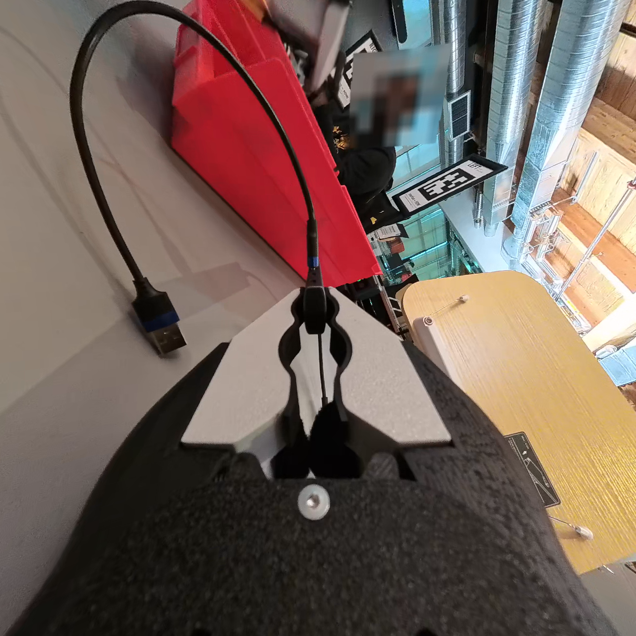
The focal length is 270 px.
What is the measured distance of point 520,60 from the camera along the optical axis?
2.760 meters

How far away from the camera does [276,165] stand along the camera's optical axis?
0.226 m

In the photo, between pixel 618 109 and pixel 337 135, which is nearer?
pixel 337 135

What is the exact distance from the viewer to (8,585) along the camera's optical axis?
6.6cm

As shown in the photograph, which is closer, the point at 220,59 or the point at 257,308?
the point at 257,308

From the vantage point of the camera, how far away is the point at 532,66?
9.204 feet

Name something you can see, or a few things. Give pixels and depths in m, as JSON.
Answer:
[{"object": "USB-A plug", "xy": [156, 320], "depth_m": 0.122}, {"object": "wooden table", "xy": [515, 378], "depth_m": 0.336}, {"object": "black plug", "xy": [313, 313], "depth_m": 0.114}]

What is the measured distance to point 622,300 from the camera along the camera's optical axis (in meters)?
3.585

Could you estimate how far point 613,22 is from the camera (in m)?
2.028

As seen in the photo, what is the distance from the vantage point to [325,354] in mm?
347

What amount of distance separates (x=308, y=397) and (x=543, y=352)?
32.8cm

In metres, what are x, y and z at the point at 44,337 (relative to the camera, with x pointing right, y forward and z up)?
(-0.094, 0.091, -0.007)

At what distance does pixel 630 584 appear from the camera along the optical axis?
4.241 metres

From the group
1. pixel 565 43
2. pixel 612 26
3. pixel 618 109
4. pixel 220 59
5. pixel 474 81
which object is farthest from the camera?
pixel 474 81

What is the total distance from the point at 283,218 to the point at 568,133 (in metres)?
4.073

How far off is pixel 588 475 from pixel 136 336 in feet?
1.446

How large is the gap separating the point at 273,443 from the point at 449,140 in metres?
6.328

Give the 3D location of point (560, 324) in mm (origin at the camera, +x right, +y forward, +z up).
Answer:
(345, 380, -9)
